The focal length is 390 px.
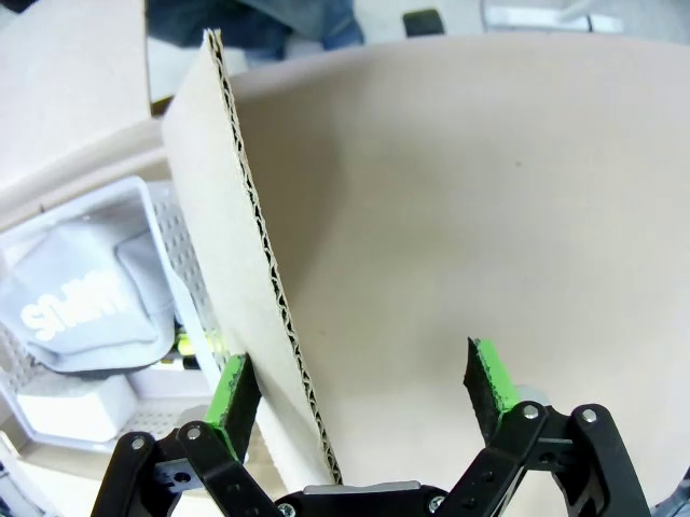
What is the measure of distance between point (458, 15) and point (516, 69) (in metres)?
1.009

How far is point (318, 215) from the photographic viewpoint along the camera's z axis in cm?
27.9

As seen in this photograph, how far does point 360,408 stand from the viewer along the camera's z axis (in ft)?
1.084

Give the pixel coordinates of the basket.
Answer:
(163, 238)

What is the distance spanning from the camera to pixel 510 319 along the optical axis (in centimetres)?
29.0

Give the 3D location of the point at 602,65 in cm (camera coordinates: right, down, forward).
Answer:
(19.1, -15.1, 21.8)

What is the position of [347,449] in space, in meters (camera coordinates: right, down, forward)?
(0.002, 0.175, 0.348)

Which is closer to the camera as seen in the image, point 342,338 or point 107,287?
point 107,287

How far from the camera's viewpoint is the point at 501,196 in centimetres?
26.1

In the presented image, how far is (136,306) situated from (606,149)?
14.46 inches

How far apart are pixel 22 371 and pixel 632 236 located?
1.998ft

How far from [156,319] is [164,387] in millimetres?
115

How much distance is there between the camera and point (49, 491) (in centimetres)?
29.5

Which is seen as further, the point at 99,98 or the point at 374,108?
the point at 374,108

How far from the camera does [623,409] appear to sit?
309mm

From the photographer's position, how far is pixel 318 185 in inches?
10.69

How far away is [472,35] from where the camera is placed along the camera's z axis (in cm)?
22.7

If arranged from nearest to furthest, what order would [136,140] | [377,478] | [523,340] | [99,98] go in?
[99,98], [136,140], [523,340], [377,478]
